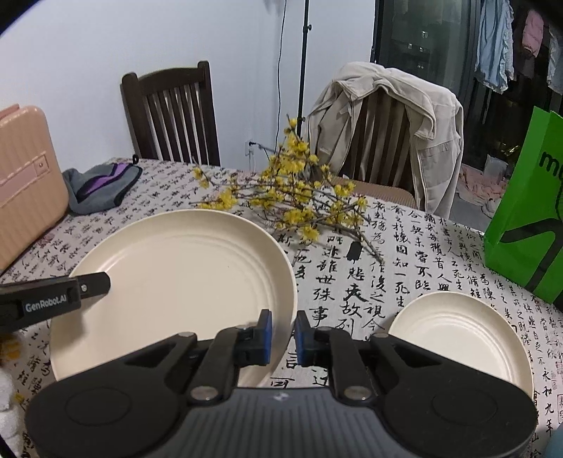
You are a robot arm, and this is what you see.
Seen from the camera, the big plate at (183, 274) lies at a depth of 18.8 centimetres.
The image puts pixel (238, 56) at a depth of 100.7 centimetres.
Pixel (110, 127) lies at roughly 56.0 centimetres from the camera.
